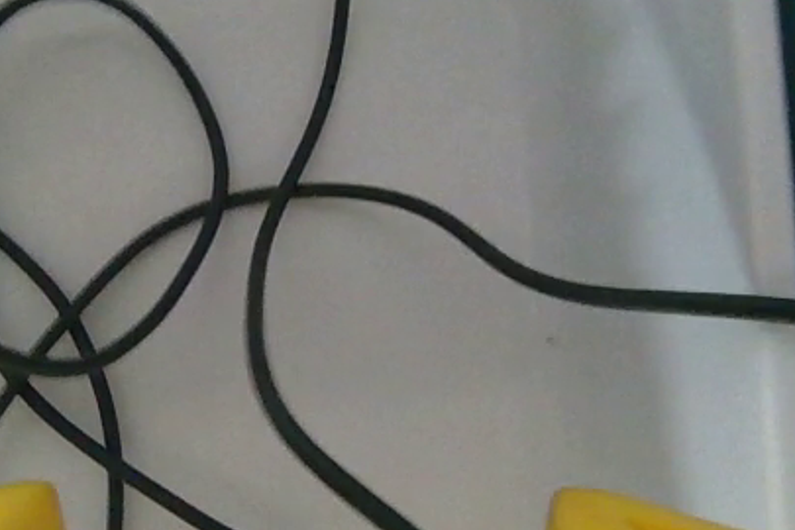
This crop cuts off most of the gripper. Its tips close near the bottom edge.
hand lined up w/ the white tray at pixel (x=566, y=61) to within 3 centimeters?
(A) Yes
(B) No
(B) No
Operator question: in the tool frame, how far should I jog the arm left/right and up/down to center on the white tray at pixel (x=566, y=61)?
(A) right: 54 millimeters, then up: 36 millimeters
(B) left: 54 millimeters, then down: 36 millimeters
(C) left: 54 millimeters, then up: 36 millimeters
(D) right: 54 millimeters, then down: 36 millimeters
(A) right: 54 millimeters, then up: 36 millimeters
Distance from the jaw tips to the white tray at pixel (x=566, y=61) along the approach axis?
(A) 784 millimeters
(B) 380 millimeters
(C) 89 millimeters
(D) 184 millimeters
(C) 89 millimeters
